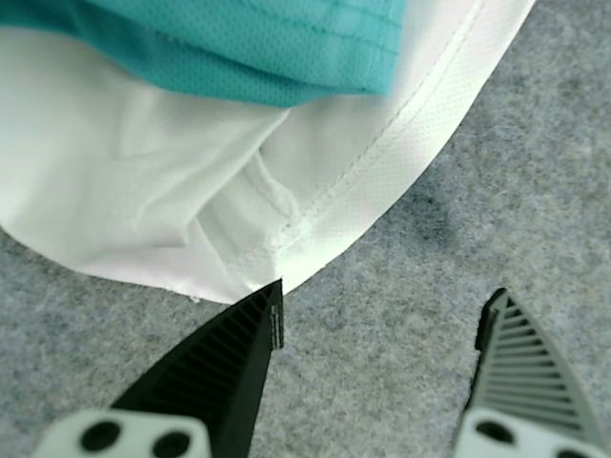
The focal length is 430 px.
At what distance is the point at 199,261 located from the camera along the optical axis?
112 mm

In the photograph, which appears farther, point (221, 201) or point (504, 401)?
point (221, 201)

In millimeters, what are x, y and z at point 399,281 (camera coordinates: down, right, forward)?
(16, 29, 125)

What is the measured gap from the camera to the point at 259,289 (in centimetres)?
11.9

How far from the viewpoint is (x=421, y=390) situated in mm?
138

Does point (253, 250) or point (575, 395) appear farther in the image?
point (253, 250)

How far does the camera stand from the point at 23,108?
99 mm

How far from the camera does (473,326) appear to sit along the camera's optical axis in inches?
5.19

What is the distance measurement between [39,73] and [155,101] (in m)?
0.026

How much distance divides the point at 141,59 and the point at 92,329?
74 mm

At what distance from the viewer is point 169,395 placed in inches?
3.30

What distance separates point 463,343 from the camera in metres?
0.133

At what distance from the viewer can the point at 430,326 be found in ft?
0.428

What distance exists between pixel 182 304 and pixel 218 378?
0.118 feet

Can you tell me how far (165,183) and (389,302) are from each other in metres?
0.071

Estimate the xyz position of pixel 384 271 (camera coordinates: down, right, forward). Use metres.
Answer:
(0.013, 0.025, 0.124)

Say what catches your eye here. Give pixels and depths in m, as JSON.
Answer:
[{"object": "white shirt", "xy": [115, 191], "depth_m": 0.098}, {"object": "teal shirt", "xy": [240, 49], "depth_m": 0.087}]

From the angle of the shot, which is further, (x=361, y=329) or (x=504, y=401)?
(x=361, y=329)
